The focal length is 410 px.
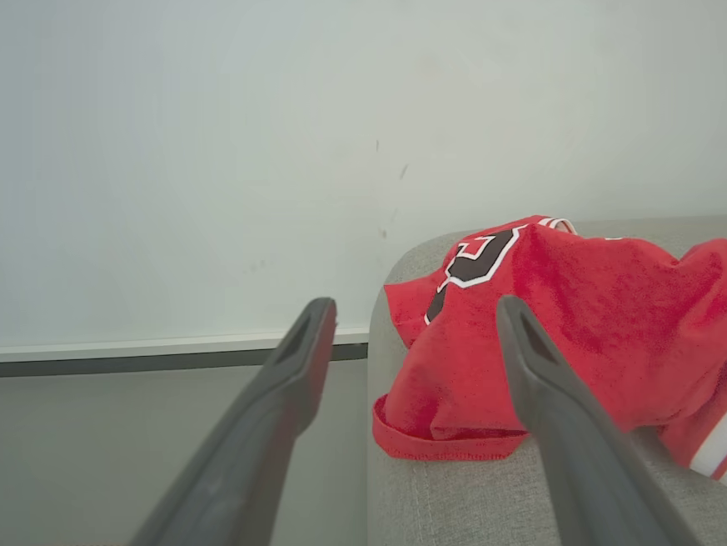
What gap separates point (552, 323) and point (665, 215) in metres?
0.481

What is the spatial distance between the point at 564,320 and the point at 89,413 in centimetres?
75.1

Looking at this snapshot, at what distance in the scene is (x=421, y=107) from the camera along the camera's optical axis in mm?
477

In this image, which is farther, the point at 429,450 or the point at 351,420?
the point at 351,420

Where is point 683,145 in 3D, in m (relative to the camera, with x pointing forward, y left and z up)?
(0.462, -0.409, 0.167)

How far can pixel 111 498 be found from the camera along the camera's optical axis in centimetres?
56.9

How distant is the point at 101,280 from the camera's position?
649 mm

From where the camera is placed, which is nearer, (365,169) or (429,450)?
(429,450)

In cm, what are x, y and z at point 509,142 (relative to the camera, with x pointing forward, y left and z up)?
(48.7, -18.0, 16.3)

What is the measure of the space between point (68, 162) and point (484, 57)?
51.5 centimetres

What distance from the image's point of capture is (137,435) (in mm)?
644

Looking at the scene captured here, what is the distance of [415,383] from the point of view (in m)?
0.218

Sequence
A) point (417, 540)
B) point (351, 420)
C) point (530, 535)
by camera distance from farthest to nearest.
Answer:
point (351, 420)
point (417, 540)
point (530, 535)

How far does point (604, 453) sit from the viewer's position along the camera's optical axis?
0.193 ft

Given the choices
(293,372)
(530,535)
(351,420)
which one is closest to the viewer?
(293,372)

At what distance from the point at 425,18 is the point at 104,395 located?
0.732 metres

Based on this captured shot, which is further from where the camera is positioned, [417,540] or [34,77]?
[34,77]

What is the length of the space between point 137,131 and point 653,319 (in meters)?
0.565

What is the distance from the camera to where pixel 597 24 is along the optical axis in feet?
1.336

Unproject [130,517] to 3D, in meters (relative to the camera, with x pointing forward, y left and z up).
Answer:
(0.544, 0.303, -0.318)

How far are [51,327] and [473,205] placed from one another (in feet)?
2.267

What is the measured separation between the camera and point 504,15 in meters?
0.416

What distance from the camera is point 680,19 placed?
1.281ft
